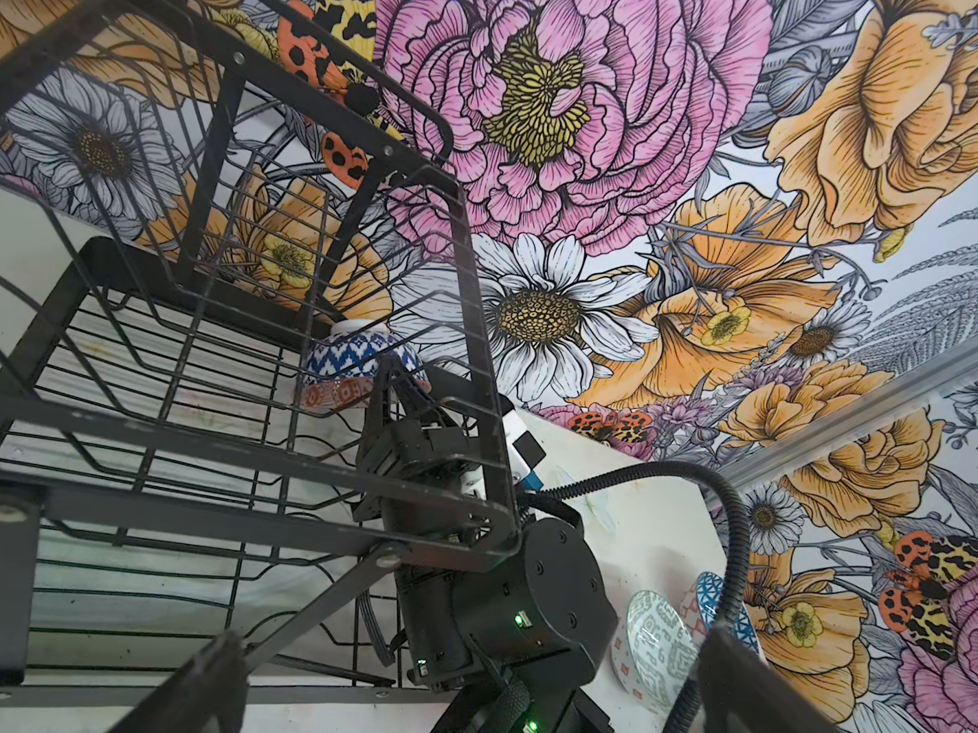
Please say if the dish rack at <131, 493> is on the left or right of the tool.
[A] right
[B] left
[B]
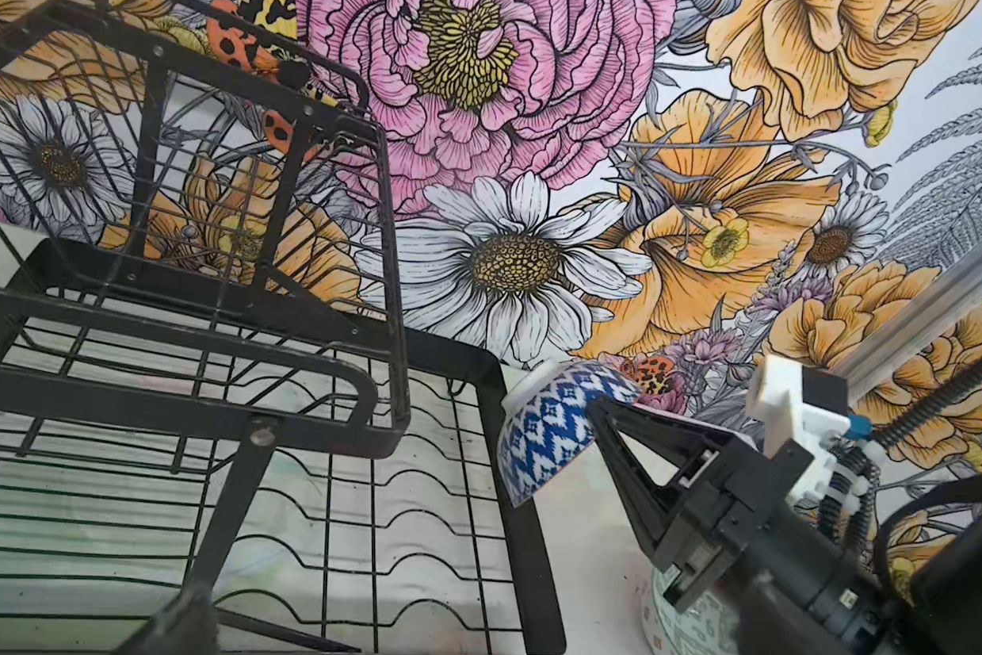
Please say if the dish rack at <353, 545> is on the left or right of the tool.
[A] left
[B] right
[A]
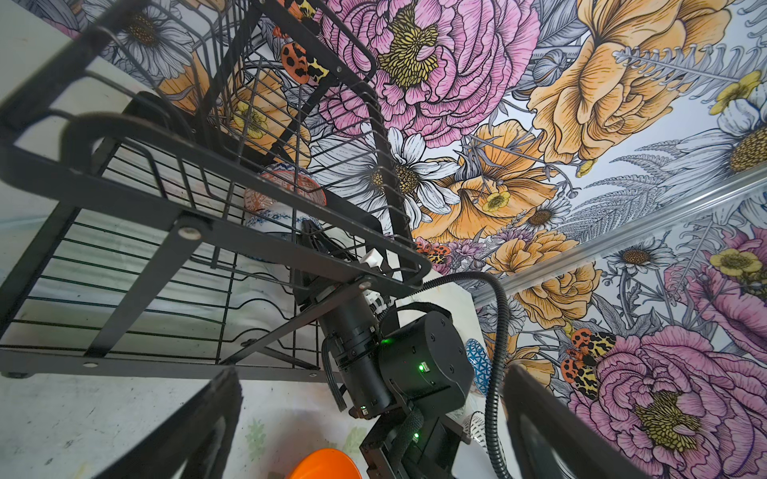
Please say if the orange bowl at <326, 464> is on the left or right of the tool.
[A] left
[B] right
[A]
